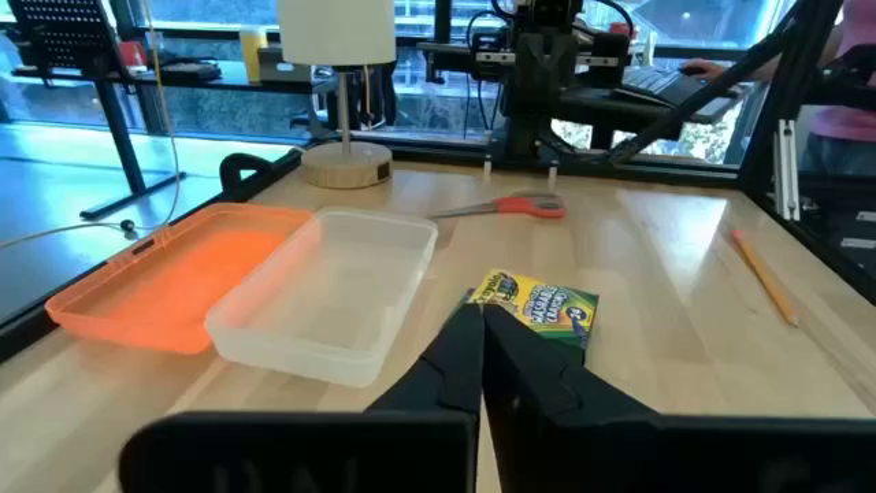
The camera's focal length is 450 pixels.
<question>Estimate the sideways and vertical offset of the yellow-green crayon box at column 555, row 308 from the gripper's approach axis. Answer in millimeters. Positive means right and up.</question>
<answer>[80, -109]</answer>
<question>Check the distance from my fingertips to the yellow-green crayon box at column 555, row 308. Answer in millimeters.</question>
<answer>260</answer>
